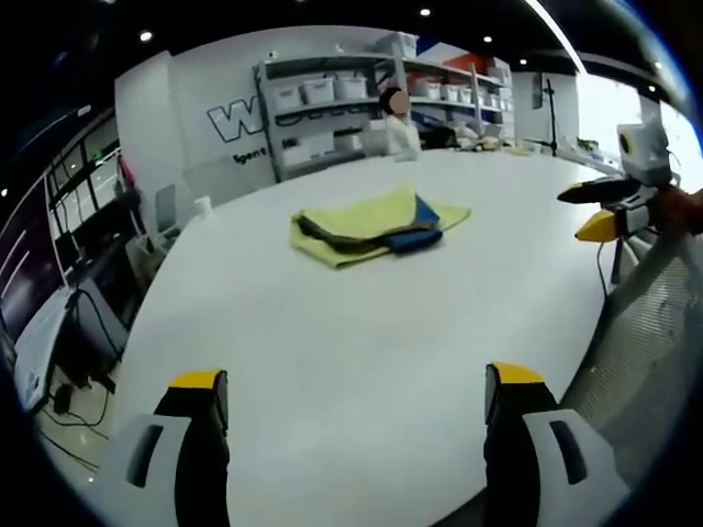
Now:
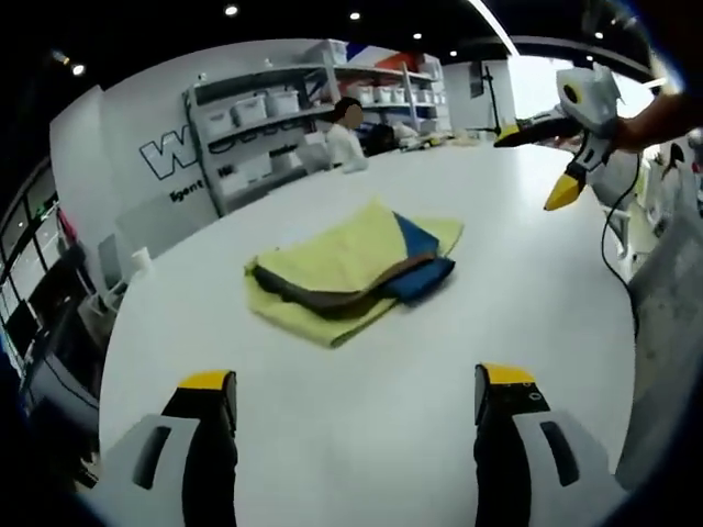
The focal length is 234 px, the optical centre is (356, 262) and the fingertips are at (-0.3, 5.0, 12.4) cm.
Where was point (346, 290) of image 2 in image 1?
[358, 236]
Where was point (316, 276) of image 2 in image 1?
[341, 226]
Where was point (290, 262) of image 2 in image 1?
[326, 216]
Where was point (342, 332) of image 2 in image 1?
[346, 260]
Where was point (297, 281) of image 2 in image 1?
[326, 228]
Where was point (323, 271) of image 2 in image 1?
[347, 224]
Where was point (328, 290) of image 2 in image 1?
[346, 235]
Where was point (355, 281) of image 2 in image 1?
[366, 232]
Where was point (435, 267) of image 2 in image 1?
[426, 233]
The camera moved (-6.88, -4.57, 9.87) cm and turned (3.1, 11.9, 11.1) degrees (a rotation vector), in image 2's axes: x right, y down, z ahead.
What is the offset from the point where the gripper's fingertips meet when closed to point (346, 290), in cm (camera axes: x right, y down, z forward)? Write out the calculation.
Same point in image 1: (358, 236)
Lens distortion: small
Without the rotation = (358, 236) rotated by (-3.1, -11.9, -11.1) degrees = (305, 253)
Shift in x = 305 - 346 = -41 px
Pixels from centre = 305 - 356 = -51 px
Depth = (focal length * move right - pixels from centre * move ahead) / shift = (234 * (-6.88) - (-51) * 9.87) / (-41) = (-1609.92 - (-503.37)) / (-41) = -1106.55 / (-41) = 27.0 cm
Right of the camera = (x - centre x) * depth / focal length = (346 - 356) * 27.0 / 234 = -1.2 cm
Down from the camera = (y - centre y) * depth / focal length = (290 - 262) * 27.0 / 234 = 3.2 cm
Offset = (right, down, depth) - fingertips = (-1.2, 3.2, 27.0) - (-0.3, 5.0, 12.4) = (-0.9, -1.8, 14.6) cm
Is that point where the fingertips would close? no
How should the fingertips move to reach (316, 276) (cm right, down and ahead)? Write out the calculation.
Same point in image 1: (341, 226)
Lens distortion: small
Without the rotation = (341, 226) rotated by (-3.1, -11.9, -11.1) degrees = (286, 246)
Shift in x = 286 - 316 = -30 px
Pixels from centre = 286 - 356 = -70 px
Depth = (focal length * move right - pixels from centre * move ahead) / shift = (234 * (-6.88) - (-70) * 9.87) / (-30) = (-1609.92 - (-690.9)) / (-30) = -919.02 / (-30) = 30.6 cm
Right of the camera = (x - centre x) * depth / focal length = (316 - 356) * 30.6 / 234 = -5.2 cm
Down from the camera = (y - centre y) * depth / focal length = (276 - 262) * 30.6 / 234 = 1.8 cm
Offset = (right, down, depth) - fingertips = (-5.2, 1.8, 30.6) - (-0.3, 5.0, 12.4) = (-4.9, -3.2, 18.2) cm
Is that point where the fingertips would close? no
